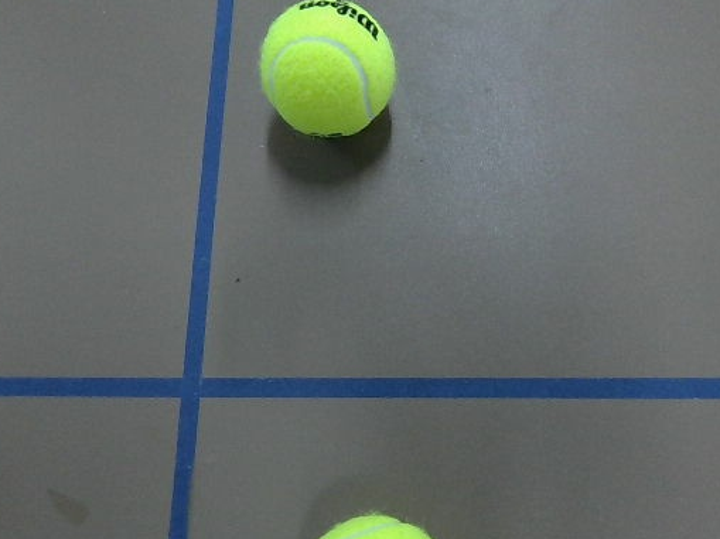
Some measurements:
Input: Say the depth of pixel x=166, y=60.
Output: Depth: 39.7 centimeters.
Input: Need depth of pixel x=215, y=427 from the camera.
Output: It's 33.7 centimeters away.
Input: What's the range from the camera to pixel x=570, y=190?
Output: About 34.8 centimeters.
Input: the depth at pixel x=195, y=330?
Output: Pixel x=195, y=330 sits about 35.2 centimeters away.
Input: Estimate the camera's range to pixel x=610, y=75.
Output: 36.2 centimeters or so.
